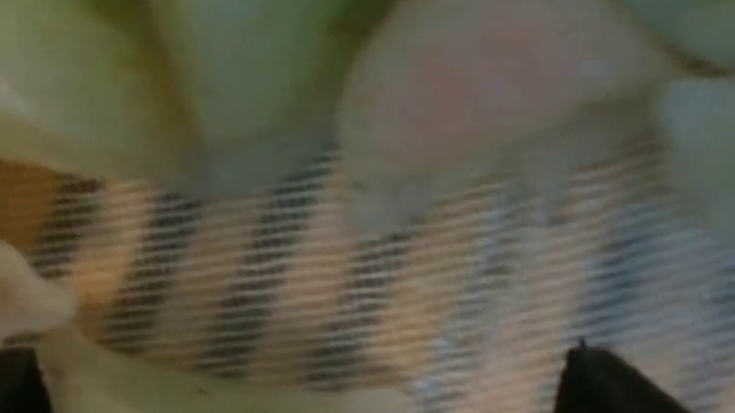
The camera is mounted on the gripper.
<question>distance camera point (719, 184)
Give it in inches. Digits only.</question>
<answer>4.7</answer>
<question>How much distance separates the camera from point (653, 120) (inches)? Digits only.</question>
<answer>4.8</answer>
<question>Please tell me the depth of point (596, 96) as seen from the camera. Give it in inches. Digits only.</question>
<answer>4.6</answer>
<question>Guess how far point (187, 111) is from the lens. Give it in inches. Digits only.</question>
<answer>4.7</answer>
